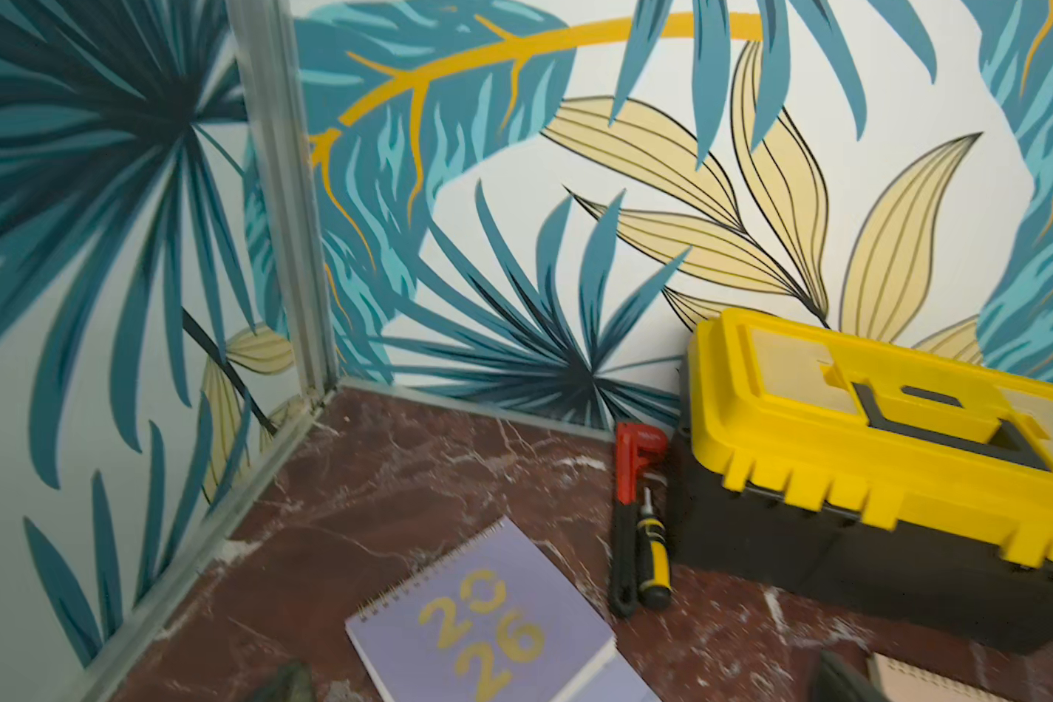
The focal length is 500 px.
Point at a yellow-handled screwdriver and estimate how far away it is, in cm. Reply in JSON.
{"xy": [656, 592], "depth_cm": 40.4}
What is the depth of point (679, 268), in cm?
49.0
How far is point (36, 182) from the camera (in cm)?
27.3
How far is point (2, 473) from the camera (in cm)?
28.1
